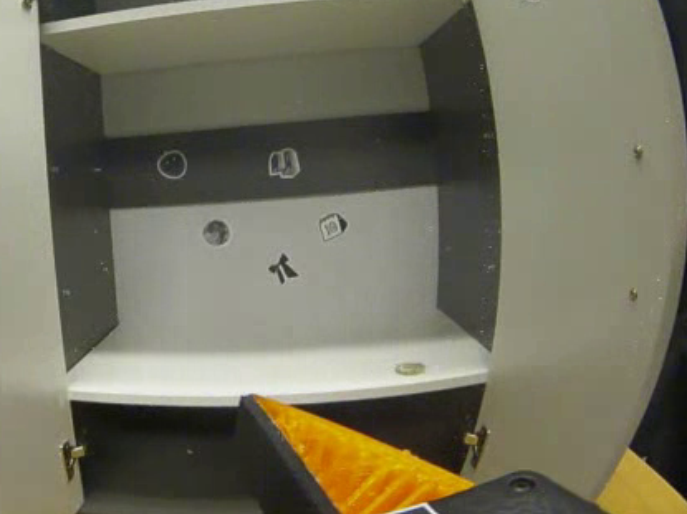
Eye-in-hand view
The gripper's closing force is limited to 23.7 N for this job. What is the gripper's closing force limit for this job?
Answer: The closing force limit is 23.7 N.
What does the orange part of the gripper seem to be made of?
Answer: Plastic or rubbery material
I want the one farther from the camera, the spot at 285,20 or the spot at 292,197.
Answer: spot at 292,197
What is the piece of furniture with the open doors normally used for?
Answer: Storing things
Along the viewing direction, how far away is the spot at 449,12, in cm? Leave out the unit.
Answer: 55.9
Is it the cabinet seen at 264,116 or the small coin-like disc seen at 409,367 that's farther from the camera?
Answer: cabinet
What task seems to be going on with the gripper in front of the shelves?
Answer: Reaching into an open cabinet
